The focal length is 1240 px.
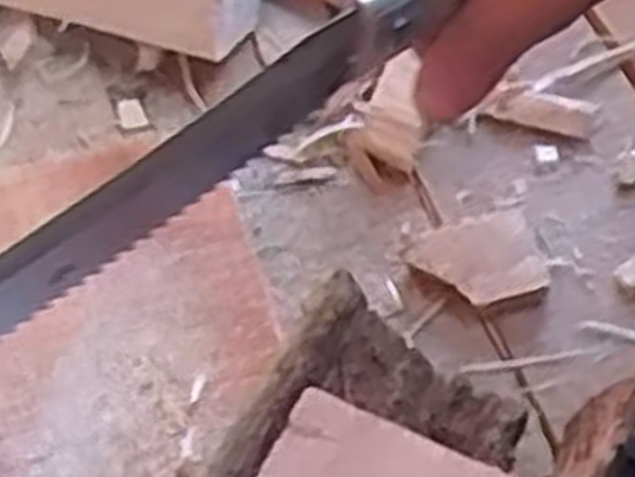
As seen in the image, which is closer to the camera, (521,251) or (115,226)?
(115,226)

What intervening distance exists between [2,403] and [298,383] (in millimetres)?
98

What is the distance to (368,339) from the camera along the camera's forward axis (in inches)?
13.87

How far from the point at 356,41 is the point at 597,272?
0.155 meters

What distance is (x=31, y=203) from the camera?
0.400m

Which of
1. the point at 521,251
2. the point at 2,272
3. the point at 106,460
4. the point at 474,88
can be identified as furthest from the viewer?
the point at 521,251

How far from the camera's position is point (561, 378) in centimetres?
39.1

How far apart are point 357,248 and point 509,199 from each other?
56 mm

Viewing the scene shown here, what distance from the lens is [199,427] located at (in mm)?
359

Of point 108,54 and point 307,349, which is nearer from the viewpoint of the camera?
point 307,349

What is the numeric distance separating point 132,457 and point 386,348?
3.13 inches

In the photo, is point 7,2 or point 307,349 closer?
point 307,349

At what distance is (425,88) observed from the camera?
1.067 feet

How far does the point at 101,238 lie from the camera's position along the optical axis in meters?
0.290

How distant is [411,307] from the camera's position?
40.6 centimetres

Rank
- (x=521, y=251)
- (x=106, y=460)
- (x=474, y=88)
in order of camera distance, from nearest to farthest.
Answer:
(x=474, y=88) → (x=106, y=460) → (x=521, y=251)

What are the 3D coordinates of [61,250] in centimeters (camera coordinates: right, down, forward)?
(-5.9, 0.3, 28.4)

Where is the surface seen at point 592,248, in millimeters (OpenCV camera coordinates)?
(91, 3, 416)

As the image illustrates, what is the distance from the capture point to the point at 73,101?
45.5cm

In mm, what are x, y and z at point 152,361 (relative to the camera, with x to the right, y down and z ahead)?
(-50, 37, 372)

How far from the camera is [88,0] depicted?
0.438m

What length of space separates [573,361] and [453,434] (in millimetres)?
62

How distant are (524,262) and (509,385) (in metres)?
0.039
